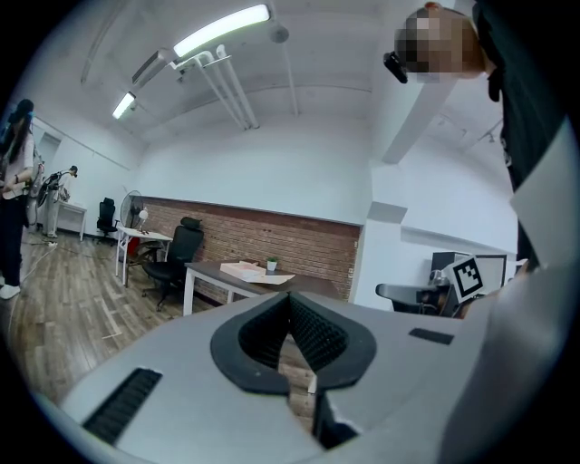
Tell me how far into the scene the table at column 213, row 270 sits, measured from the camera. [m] 0.99
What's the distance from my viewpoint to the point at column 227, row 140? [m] 1.97
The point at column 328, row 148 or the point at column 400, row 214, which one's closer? point at column 400, row 214
